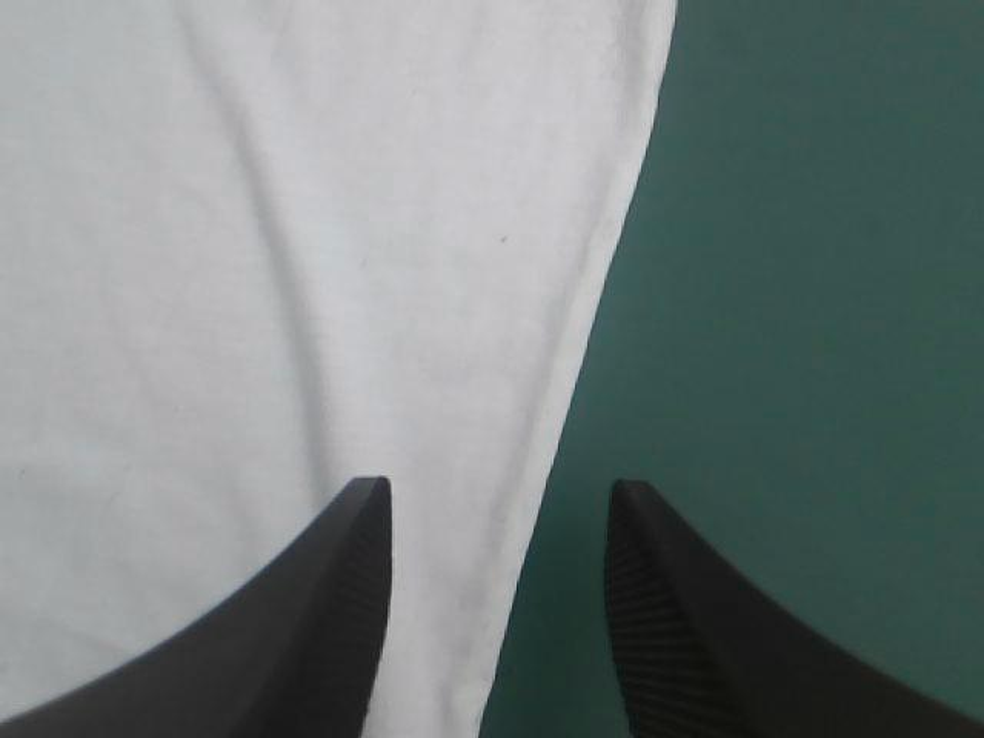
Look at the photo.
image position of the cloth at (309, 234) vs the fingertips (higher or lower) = higher
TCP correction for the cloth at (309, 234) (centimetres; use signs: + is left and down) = [7.1, -0.6]
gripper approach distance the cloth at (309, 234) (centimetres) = 18.1
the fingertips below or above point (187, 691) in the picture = above
